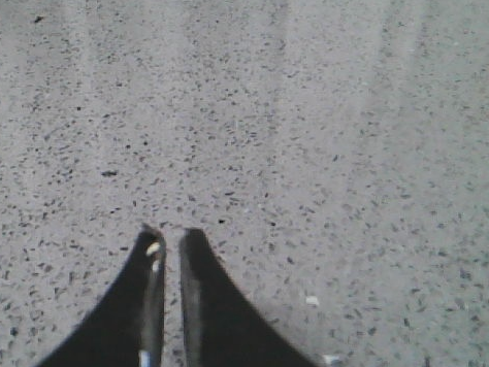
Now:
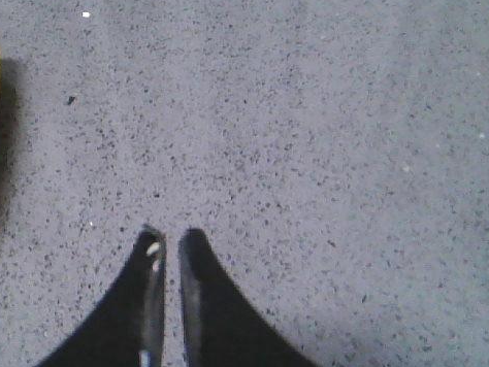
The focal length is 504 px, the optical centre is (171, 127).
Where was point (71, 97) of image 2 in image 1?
[39, 17]
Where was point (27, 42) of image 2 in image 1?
out of view
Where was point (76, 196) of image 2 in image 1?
[33, 85]
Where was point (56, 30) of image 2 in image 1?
out of view
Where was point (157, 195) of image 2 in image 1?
[119, 84]
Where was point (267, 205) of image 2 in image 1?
[236, 91]
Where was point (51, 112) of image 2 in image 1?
[16, 27]
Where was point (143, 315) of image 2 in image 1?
on the gripper
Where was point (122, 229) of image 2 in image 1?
[79, 108]
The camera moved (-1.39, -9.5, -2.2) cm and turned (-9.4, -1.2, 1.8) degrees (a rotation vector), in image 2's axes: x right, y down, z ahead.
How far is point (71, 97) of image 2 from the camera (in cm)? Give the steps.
In image 1: (39, 17)
Lens distortion: small
Corrected for the turn = (39, 17) rotated by (9.4, 1.2, -1.8) degrees = (39, -68)
Disparity in y = -68 - 97 = -165 px
Pixels from centre = -68 - 127 = -195 px
Depth = (focal length * move down - pixels from centre * move ahead) / disparity = (504 * (-9.5) - (-195) * (-2.2)) / (-165) = (-4788 - 429) / (-165) = -5217 / (-165) = 31.6 cm
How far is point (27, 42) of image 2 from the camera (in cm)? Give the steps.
In image 1: out of view, so can't triangulate
Depth: about 35.9 cm
